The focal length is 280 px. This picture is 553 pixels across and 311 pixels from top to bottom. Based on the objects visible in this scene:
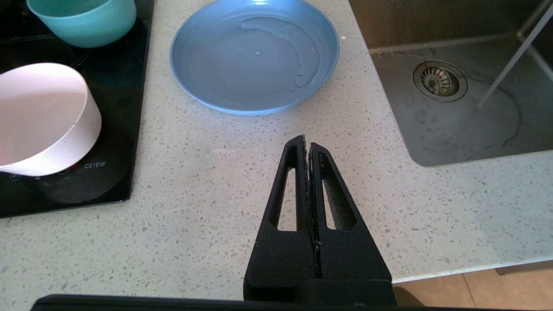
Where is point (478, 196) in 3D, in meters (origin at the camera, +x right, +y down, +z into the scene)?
(0.200, 0.038, 0.278)

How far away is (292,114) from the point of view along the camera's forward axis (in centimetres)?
32.9

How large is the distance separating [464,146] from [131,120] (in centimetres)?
58.4

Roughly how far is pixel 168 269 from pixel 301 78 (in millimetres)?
255

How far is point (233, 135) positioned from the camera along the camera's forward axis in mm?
319

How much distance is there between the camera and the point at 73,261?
0.861ft

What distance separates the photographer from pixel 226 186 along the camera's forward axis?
0.291 metres

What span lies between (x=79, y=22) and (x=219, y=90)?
185 mm

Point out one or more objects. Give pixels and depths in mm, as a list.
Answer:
- plate [255,56]: 370 mm
- sink [454,120]: 579 mm
- pink bowl [43,116]: 324 mm
- hob [64,190]: 294 mm

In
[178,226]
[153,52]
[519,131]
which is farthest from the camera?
[519,131]

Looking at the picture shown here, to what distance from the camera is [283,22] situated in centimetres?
39.6

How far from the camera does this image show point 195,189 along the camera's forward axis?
291mm

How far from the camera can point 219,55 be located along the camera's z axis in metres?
0.371

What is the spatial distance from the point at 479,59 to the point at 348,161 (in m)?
0.581

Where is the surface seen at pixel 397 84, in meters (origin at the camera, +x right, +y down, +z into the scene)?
(0.268, -0.165, 0.626)

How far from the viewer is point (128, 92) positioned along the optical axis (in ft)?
1.159

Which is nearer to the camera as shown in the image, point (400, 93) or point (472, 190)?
point (472, 190)

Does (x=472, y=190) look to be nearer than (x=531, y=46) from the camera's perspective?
Yes
